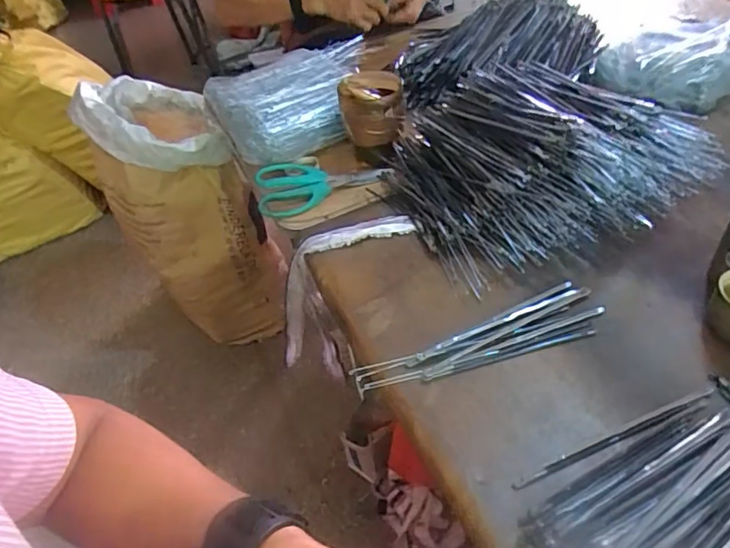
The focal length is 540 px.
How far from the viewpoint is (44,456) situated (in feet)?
1.017

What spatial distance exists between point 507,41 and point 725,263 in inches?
18.80

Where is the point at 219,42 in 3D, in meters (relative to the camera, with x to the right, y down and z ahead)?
(-0.556, -0.887, 2.097)

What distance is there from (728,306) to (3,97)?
5.221ft

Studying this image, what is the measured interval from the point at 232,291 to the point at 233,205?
0.218m

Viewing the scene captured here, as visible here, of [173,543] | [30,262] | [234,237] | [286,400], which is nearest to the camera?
[173,543]

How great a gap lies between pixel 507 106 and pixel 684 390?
35.7 cm

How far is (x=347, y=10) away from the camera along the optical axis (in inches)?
38.15

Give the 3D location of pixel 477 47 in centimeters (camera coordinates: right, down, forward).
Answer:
(17.4, -34.9, 82.6)

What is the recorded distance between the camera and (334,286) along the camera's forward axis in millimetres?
598

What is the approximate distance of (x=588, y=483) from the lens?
404 millimetres

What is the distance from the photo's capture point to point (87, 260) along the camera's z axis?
1664 mm

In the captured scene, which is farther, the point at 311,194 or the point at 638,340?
the point at 311,194

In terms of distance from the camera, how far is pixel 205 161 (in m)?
1.034

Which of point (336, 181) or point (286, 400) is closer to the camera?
point (336, 181)

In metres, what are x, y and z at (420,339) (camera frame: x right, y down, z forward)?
(0.055, 0.064, 0.525)

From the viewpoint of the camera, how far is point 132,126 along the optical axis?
0.994m

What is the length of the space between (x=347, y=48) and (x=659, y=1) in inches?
33.79

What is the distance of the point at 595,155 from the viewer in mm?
569

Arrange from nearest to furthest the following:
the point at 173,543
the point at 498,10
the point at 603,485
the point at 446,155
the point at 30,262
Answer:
the point at 173,543
the point at 603,485
the point at 446,155
the point at 498,10
the point at 30,262

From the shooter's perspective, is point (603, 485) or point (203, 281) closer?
point (603, 485)

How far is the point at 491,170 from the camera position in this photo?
0.598 m

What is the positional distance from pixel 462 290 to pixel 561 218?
13.2 cm
